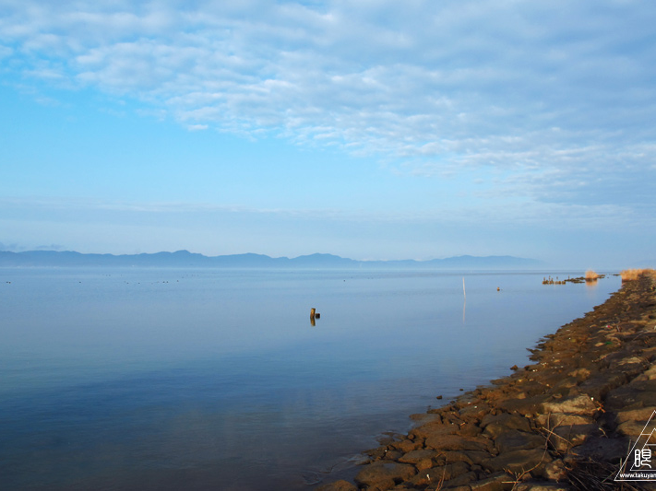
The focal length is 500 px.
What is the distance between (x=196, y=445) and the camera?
434 inches

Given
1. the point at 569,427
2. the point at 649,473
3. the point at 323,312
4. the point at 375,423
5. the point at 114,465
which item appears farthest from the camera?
the point at 323,312

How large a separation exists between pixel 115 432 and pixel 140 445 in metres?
1.32

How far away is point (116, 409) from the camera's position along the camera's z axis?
45.9 ft

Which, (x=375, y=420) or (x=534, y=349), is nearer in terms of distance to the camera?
(x=375, y=420)

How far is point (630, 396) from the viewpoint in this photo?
30.0 feet

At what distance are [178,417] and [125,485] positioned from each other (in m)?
4.01

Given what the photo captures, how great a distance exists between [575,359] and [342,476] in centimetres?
1068

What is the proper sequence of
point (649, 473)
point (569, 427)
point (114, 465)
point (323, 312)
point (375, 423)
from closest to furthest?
point (649, 473)
point (569, 427)
point (114, 465)
point (375, 423)
point (323, 312)

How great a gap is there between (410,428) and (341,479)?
3.15m

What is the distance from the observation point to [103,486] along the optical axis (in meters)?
9.13

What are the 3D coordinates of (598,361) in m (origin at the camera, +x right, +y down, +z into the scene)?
(8.09, 3.48, 14.62)

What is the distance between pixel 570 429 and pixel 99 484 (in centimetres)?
846

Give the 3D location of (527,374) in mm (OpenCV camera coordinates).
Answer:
(6404, 4151, 15758)

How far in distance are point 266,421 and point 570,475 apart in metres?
8.05

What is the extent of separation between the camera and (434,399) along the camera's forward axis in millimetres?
14309

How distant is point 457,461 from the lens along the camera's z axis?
8518 millimetres

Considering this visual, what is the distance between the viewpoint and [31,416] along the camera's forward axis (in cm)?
1332

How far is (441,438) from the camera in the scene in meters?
9.87

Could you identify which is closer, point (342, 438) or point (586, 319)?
point (342, 438)

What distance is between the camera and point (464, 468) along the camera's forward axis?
26.5ft

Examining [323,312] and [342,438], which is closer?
[342,438]

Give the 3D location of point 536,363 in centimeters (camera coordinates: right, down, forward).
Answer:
(799, 453, 1879)
